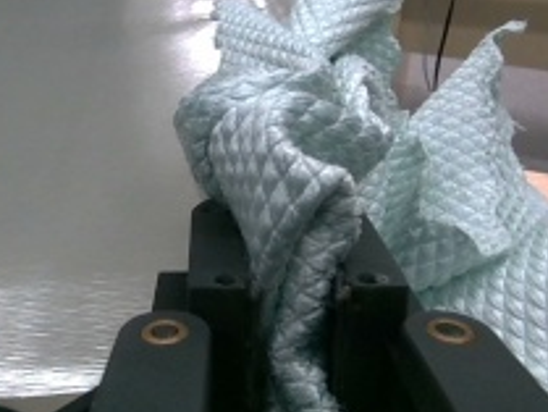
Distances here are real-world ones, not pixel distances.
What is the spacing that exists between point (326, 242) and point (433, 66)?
5.278ft

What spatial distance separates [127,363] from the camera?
0.065 metres

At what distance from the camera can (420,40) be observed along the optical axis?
5.129 ft

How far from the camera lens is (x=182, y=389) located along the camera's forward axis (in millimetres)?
60

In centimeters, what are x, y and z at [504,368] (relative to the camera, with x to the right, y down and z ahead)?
(2.6, 1.9, 6.7)

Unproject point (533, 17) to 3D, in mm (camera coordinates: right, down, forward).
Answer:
(637, -466, 1462)

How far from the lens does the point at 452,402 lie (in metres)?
0.060

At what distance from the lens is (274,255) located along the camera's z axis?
84mm

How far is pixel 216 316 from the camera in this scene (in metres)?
0.077

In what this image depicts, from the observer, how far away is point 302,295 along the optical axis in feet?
0.275

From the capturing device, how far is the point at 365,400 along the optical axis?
0.080 metres

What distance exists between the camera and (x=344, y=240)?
8.5 cm

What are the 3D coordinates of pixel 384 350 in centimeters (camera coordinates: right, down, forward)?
(1.5, 2.0, 7.8)
